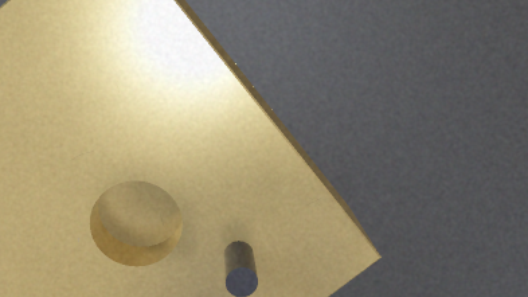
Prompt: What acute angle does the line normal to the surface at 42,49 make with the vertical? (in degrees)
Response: about 0 degrees

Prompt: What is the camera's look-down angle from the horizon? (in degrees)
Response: about 74 degrees

